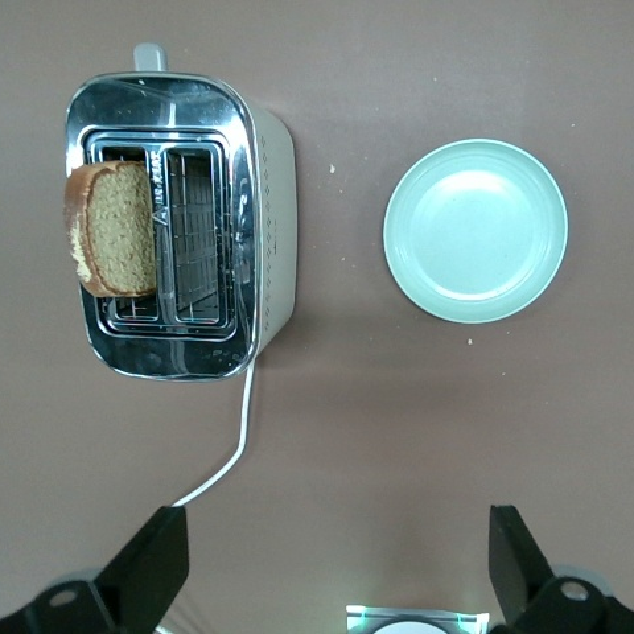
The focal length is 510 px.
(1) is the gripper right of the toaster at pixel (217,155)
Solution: yes
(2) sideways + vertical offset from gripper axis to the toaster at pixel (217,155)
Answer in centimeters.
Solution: left 11.0 cm, then up 17.1 cm
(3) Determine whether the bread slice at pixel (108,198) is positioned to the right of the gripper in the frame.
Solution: no
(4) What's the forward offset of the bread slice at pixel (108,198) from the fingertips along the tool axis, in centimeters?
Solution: 22.9 cm
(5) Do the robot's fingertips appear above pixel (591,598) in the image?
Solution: yes
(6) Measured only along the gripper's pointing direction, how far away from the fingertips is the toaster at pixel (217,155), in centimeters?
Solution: 24.5 cm
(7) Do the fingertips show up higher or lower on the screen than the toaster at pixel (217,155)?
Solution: lower
